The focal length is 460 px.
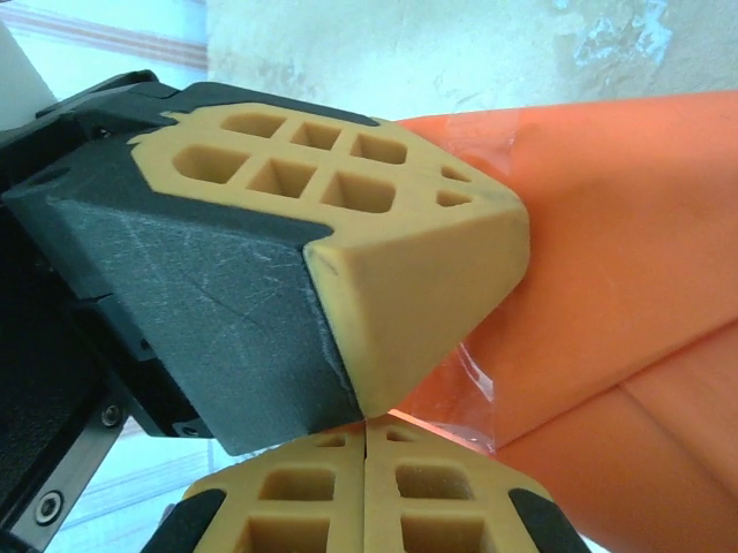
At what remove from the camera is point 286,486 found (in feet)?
0.240

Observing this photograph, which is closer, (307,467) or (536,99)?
(307,467)

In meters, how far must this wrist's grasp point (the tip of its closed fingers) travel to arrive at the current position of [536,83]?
0.216

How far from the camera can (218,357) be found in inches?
2.77

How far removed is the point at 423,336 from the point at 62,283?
6.0 centimetres

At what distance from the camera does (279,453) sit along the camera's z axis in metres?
0.075

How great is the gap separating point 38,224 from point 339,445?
0.059 m

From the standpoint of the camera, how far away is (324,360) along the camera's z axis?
0.067 m

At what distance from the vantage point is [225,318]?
6.5 centimetres

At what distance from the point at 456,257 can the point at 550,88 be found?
204mm

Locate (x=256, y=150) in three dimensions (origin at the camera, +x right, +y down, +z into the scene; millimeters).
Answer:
(-18, -20, 75)

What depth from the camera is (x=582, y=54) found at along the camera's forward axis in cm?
21.8

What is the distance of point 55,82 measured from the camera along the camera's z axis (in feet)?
1.764

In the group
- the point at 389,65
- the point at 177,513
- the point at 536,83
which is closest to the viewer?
the point at 177,513

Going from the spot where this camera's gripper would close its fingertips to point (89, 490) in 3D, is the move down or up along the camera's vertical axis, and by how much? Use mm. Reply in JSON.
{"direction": "down", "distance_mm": 267}

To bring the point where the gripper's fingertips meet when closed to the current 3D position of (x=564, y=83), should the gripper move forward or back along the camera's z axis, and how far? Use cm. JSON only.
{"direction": "forward", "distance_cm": 13.3}

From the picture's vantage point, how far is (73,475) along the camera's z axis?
0.087 meters

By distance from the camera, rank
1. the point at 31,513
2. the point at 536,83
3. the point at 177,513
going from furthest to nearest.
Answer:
the point at 536,83 > the point at 31,513 > the point at 177,513

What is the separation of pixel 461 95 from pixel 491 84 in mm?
22

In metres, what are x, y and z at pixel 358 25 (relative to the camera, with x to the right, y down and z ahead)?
(-0.006, -0.192, 0.349)

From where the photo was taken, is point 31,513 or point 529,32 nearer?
point 31,513

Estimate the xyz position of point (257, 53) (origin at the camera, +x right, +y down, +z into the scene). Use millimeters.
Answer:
(-116, -235, 482)

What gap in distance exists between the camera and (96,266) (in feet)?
0.214

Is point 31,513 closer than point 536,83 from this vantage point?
Yes

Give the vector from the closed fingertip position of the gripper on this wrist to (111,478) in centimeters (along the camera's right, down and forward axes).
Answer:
(-36.5, 25.9, 54.9)

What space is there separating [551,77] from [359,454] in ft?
0.741

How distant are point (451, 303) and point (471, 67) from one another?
0.239 meters
